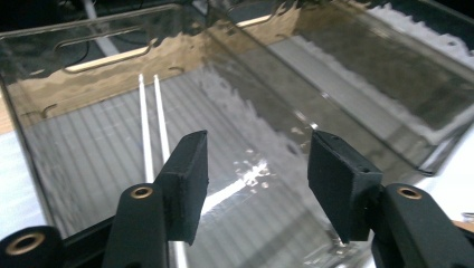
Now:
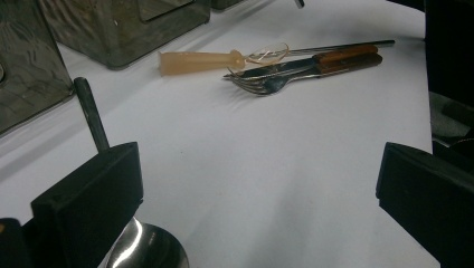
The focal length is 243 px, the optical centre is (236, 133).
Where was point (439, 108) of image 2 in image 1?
out of view
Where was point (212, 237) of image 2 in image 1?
out of view
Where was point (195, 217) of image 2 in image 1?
out of view
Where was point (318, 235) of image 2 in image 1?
out of view
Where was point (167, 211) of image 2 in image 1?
out of view
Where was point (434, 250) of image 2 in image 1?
on the gripper
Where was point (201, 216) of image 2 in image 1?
out of view
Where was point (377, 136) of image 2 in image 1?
out of view
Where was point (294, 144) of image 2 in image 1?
out of view
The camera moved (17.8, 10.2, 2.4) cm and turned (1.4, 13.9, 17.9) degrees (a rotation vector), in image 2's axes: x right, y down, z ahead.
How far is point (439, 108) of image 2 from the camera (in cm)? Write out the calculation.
Match in image 1: out of view, so can't triangulate
Depth by eye ≈ 119.0 cm
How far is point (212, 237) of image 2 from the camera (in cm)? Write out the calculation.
Match in image 1: out of view, so can't triangulate
Depth by eye ≈ 12.8 cm
